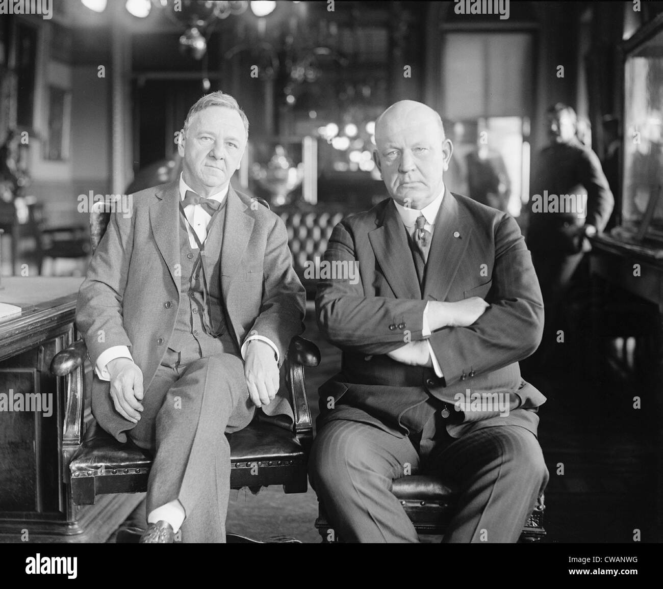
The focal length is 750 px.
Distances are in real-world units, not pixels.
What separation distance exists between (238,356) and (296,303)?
0.80 feet

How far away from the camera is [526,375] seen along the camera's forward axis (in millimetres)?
5254

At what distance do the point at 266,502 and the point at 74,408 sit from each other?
1184mm

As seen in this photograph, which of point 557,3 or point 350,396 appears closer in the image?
point 350,396

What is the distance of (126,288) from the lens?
2.38 metres

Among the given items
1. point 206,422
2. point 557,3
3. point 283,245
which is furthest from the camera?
point 557,3

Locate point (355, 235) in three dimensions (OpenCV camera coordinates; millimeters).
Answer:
(72, -181, 2289)

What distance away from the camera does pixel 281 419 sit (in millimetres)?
2383

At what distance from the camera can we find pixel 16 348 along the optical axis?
228 cm

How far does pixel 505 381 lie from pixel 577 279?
3304mm

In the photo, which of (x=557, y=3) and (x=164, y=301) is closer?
(x=164, y=301)

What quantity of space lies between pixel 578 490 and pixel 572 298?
215cm

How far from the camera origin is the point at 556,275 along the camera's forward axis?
5199 millimetres

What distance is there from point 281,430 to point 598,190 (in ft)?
10.8

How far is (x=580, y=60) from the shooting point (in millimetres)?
9414

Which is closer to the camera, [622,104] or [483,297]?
[483,297]

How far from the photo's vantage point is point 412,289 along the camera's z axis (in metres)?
2.21

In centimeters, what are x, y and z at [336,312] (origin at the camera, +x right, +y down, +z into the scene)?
(1, 5, 211)

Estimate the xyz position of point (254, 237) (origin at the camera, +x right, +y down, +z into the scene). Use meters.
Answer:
(-0.25, -0.18, 2.42)

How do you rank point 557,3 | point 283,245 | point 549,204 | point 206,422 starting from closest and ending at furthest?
point 206,422 < point 283,245 < point 549,204 < point 557,3

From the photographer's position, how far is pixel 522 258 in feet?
7.11

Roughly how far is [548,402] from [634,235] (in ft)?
3.92

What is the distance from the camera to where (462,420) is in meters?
2.12
